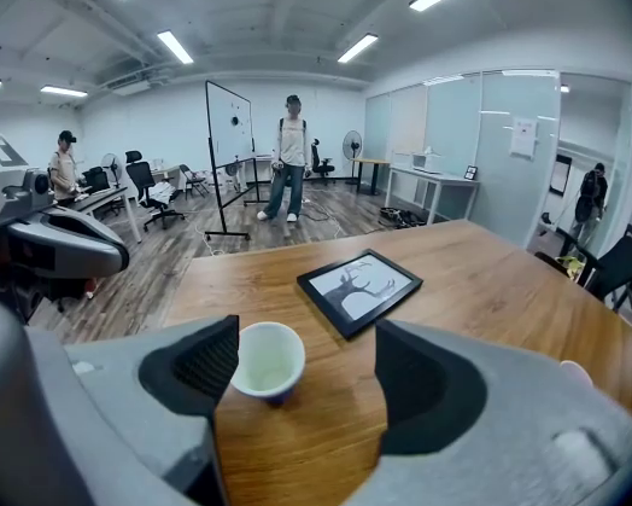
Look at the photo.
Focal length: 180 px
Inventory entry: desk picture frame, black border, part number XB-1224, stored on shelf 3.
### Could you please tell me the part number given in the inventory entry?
XB-1224

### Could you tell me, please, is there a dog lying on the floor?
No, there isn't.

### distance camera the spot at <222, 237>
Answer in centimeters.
~213 centimeters

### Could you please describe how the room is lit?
The room is brightly lit by long ceiling lights.

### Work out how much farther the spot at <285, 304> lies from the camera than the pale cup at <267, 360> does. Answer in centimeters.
~13 centimeters

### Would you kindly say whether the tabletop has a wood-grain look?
Yes, it does.

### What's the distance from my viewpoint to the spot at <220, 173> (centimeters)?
~378 centimeters

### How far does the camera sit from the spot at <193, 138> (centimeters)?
~339 centimeters

